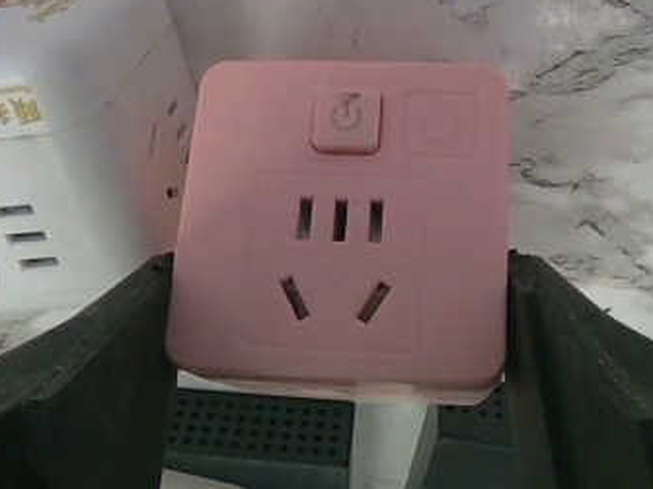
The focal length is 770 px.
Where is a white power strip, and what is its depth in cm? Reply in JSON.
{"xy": [4, 123], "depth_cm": 13.3}
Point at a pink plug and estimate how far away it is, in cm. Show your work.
Pixel: (344, 236)
Endpoints: (334, 395), (344, 63)
Span in the image = sqrt((344 - 334)^2 + (395 - 63)^2) = 332 px
Actual span: about 5.9 cm
Depth = focal length * actual span / span in the image = 770 * 5.9 / 332 = 13.7 cm
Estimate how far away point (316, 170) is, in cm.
13.5
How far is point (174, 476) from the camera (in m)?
0.234
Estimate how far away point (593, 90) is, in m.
0.188
